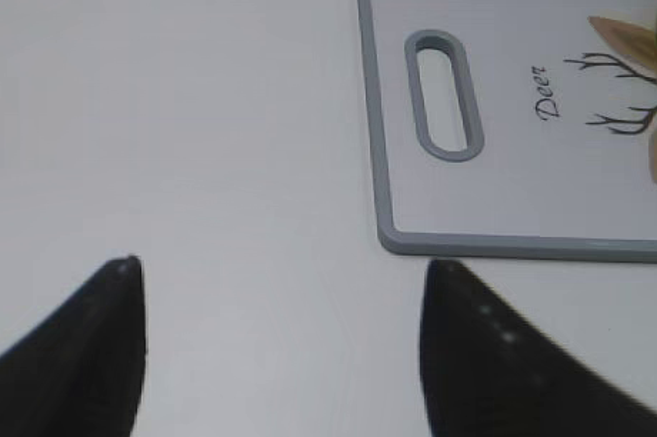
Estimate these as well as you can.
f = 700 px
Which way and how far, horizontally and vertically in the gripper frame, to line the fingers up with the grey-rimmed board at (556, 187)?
Right by 6.2 inches, then down by 4.0 inches
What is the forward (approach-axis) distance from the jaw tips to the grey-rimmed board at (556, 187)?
10.3 inches
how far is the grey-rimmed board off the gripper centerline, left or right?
Right by 6.2 inches
